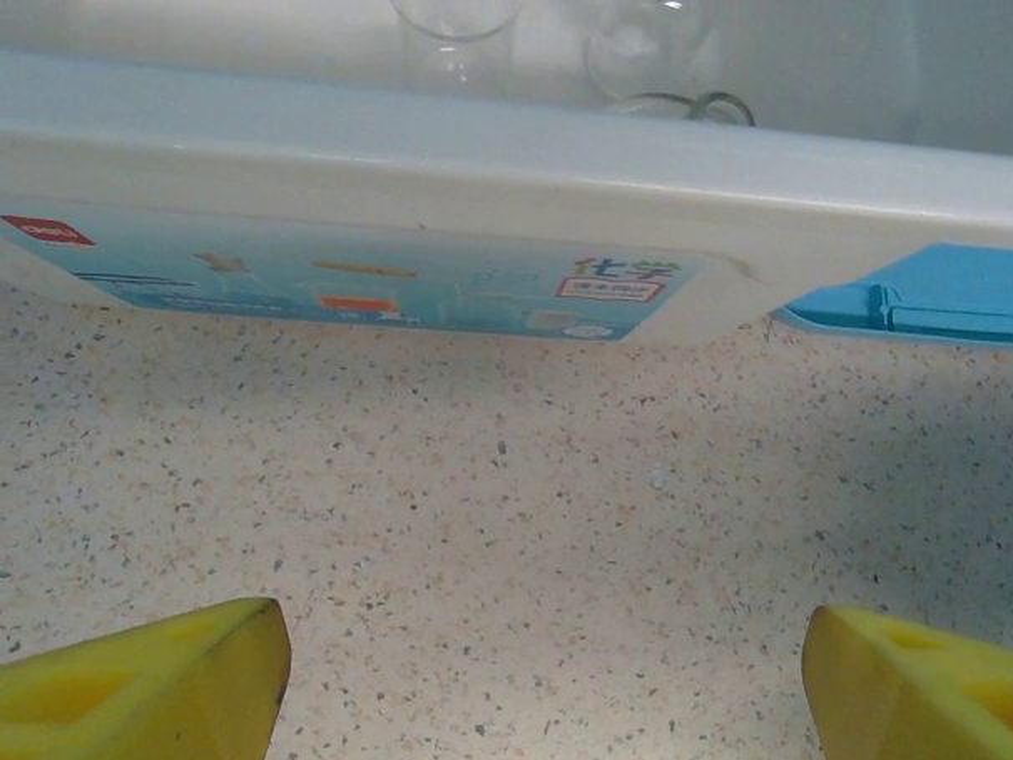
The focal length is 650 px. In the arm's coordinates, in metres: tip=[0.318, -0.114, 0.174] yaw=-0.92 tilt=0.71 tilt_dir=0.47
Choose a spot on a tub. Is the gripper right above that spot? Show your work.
Tub: pixel (503, 186)
Going straight down, the gripper lands at: (482, 580)
Offset right in the image: about -0.008 m, ignoring height (the point only appears right of the landing spot because of the viewpoint)
Offset up in the image: about 0.066 m
Image right, in the arm's axes = (cos(yaw), sin(yaw)) = (cos(-0.92), sin(-0.92)) = (0.606, -0.796)
Image up, in the arm's axes = (-sin(yaw), cos(yaw)) = (0.796, 0.606)
Move = offset right * image right + offset up * image up = -0.008 * (0.606, -0.796) + 0.066 * (0.796, 0.606) = (0.048, 0.046) m
New position = tip + move = (0.318, -0.114) + (0.048, 0.046) = (0.366, -0.068) m
Distance to move = sqrt(0.048^2 + 0.046^2) = 0.066 m
Lined up (within 0.02 m)? 0.066 >= 0.02, so no
